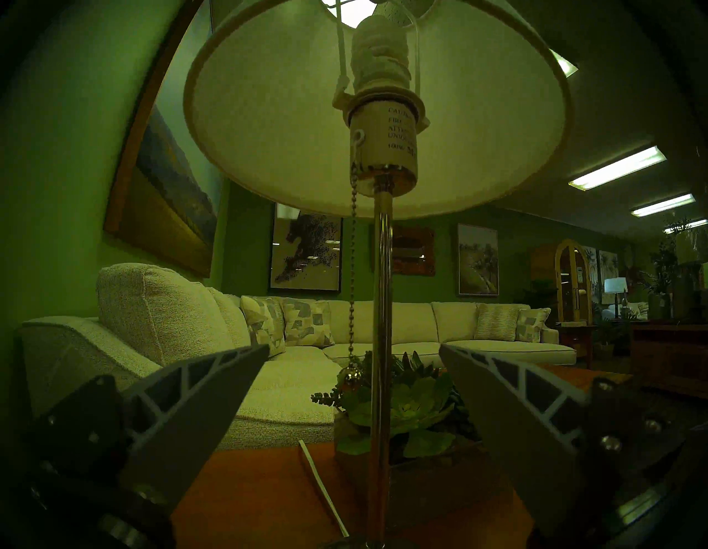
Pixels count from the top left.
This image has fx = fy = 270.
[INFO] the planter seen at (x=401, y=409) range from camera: 13 inches.
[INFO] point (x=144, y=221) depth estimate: 35 inches.
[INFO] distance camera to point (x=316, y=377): 53 inches.
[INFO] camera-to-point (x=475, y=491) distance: 11 inches.
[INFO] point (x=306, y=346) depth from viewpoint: 90 inches.
